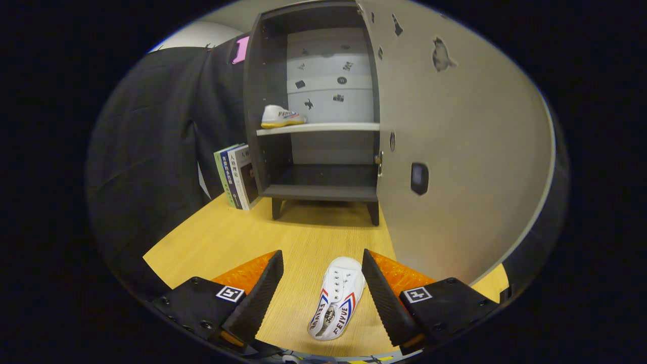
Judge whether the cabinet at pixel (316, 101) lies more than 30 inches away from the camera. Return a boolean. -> False
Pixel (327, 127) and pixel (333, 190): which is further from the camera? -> pixel (333, 190)
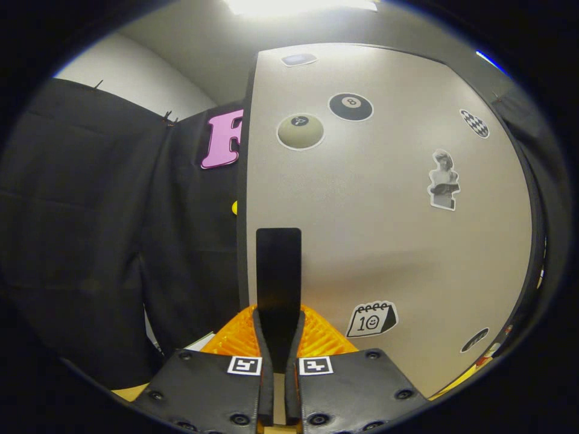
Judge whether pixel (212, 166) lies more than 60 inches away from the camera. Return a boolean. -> False
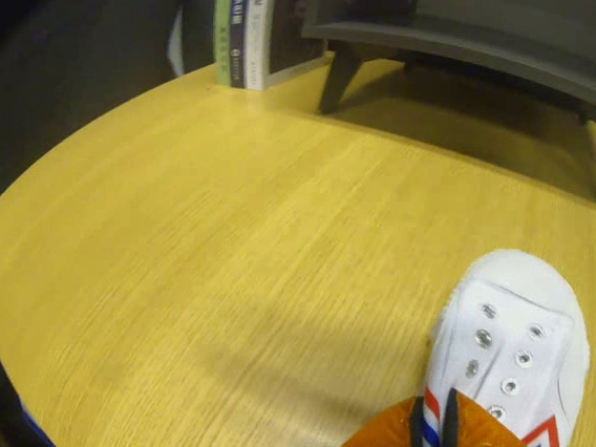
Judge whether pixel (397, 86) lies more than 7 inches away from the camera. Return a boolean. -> True
